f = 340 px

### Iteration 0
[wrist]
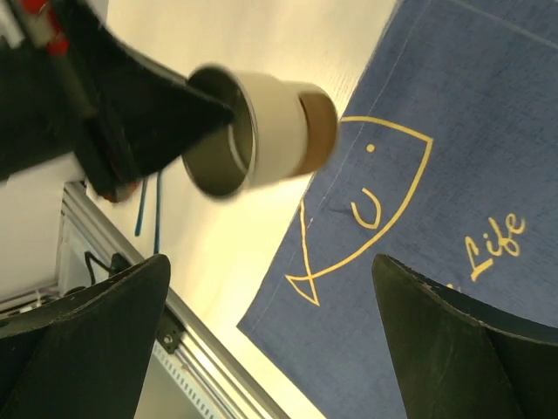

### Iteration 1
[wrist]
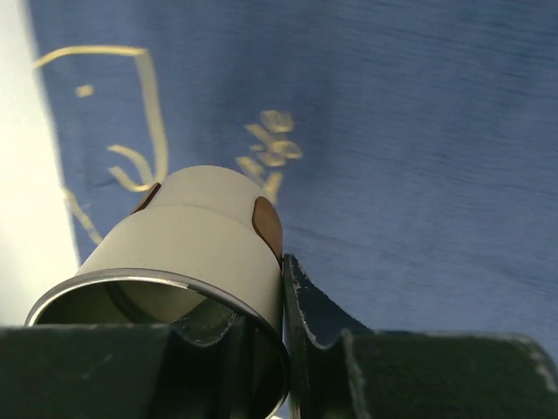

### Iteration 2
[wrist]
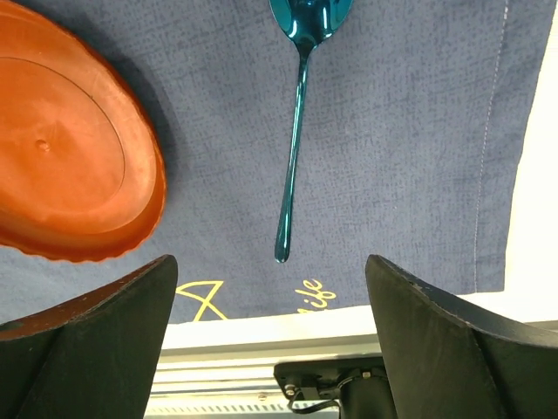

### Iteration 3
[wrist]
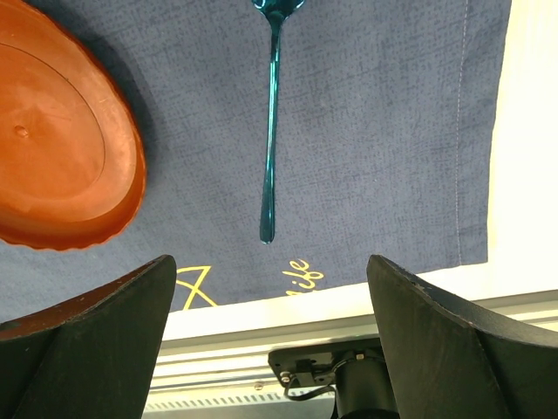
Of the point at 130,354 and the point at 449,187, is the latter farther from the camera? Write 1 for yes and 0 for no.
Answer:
1
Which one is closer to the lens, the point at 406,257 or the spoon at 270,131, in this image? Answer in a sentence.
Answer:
Of the point at 406,257 and the spoon at 270,131, the lower depth value goes to the spoon at 270,131.
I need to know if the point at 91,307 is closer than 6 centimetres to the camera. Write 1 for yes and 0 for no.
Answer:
0
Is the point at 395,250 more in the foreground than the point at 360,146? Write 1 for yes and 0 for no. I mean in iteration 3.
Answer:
0
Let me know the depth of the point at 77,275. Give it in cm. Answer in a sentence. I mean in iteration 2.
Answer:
The distance from the camera to the point at 77,275 is 30.3 centimetres.
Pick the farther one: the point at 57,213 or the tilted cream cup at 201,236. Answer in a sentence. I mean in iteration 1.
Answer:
Ranking the point at 57,213 and the tilted cream cup at 201,236 by depth, the farther comes out as the point at 57,213.
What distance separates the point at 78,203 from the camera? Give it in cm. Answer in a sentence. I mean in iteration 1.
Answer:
The z-distance from the camera to the point at 78,203 is 26.6 centimetres.
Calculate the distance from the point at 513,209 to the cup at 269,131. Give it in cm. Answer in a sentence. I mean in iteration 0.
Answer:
Measured point to point, the point at 513,209 and the cup at 269,131 are 19.0 centimetres apart.
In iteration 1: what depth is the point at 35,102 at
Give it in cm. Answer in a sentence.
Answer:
Along the camera's viewing axis, the point at 35,102 is 23.1 centimetres out.
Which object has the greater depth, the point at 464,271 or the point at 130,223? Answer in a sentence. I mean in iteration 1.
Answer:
Ranking the point at 464,271 and the point at 130,223 by depth, the farther comes out as the point at 464,271.
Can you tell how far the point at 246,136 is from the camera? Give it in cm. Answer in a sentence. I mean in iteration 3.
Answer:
From the lens, the point at 246,136 is about 21.4 centimetres away.
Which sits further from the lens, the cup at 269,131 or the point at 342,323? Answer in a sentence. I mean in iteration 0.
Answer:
Ranking the point at 342,323 and the cup at 269,131 by depth, the farther comes out as the point at 342,323.
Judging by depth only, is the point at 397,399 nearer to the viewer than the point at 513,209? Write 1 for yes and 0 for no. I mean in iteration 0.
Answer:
0
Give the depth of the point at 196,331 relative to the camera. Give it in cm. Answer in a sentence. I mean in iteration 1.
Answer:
In camera coordinates, the point at 196,331 has a depth of 7.0 centimetres.
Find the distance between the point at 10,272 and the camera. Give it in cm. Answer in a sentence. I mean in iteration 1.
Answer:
The camera sees the point at 10,272 at a depth of 34.4 centimetres.
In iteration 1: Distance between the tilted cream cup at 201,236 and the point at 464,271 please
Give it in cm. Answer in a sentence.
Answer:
The tilted cream cup at 201,236 and the point at 464,271 are 17.8 centimetres apart.
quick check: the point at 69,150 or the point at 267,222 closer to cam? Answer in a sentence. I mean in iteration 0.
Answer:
Between the point at 69,150 and the point at 267,222, the one more in the foreground is the point at 69,150.
